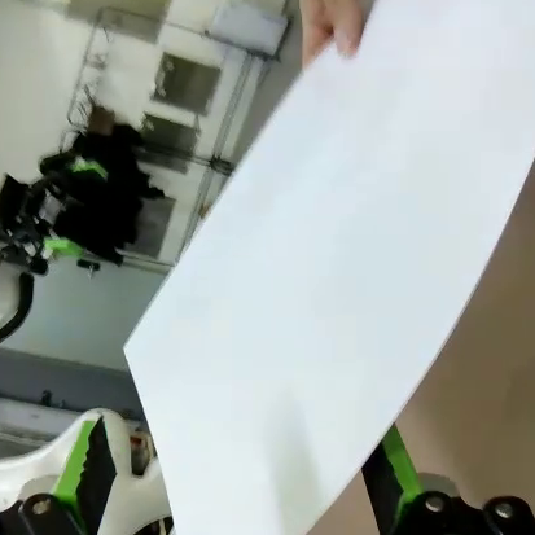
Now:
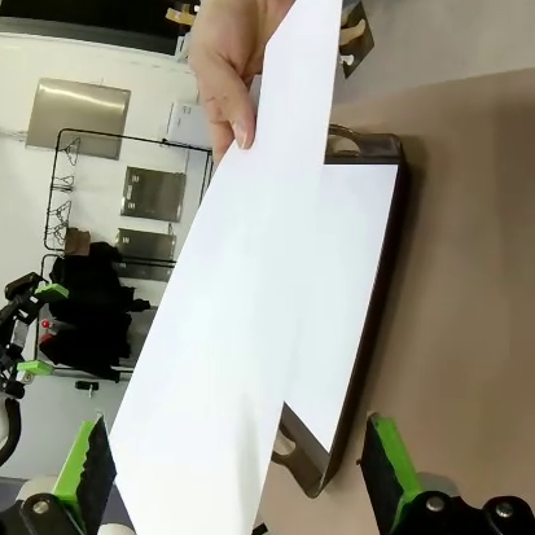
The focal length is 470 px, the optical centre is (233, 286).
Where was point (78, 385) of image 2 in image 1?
[79, 263]
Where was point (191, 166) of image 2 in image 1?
[227, 62]
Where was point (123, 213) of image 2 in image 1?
[152, 98]
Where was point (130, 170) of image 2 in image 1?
[166, 56]
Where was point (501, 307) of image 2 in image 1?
out of view
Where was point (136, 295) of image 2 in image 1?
[151, 183]
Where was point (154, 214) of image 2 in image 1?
[183, 104]
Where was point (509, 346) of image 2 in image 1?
out of view
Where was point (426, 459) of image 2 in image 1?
[436, 407]
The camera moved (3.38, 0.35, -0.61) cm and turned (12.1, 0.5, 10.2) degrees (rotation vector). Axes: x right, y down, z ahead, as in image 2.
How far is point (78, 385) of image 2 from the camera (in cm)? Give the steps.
Match in image 1: (79, 263)
Lens distortion: too large to triangulate
Depth by eye ~ 400.3 cm
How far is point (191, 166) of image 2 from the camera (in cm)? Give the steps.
Match in image 1: (227, 62)
Lens distortion: too large to triangulate
Depth by eye ~ 381.0 cm
